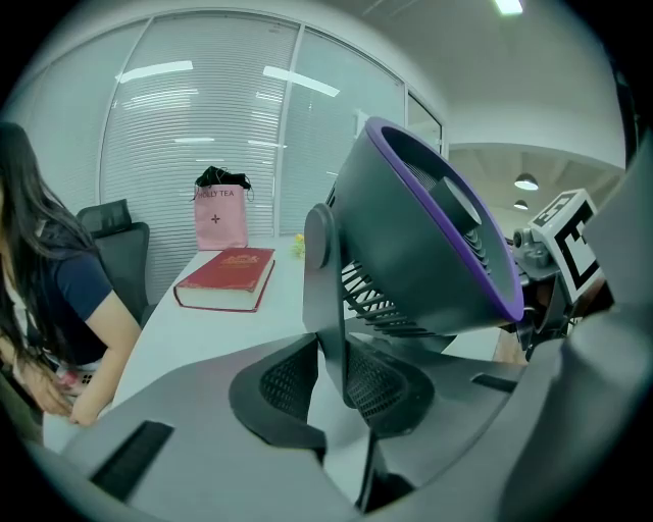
### Does the camera see the spot at (335,337) at a greater distance than the spot at (280,286)? Return a boolean.
false

### Does the camera see the spot at (382,208) at a greater distance than the spot at (197,254)? Return a boolean.
false

### Does the camera see the spot at (360,383) at a greater distance than the spot at (280,201)? Return a boolean.
false

### how far is the spot at (360,383) from the spot at (197,254) in real life
Report lengths in cm. Digits only.
70.0

### Estimate, in the real 3D scene, the distance from the spot at (382,208) to the spot at (280,201). Report lengths in cm. Digits only.
92.0

### The spot at (355,397) — depth, in cm? Digits only.
8.4

